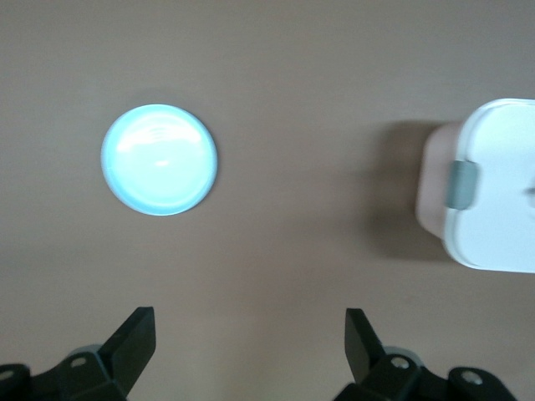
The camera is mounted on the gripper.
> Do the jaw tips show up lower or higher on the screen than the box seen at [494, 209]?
Lower.
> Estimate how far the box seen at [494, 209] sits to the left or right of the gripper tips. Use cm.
31.9 centimetres to the right.
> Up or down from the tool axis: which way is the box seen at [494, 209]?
Up.
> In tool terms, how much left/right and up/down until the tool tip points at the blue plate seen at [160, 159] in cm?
17.8 centimetres to the left, 10.3 centimetres up.
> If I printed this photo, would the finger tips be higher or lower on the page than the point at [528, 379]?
Higher.
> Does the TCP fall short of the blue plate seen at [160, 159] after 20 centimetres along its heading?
Yes.
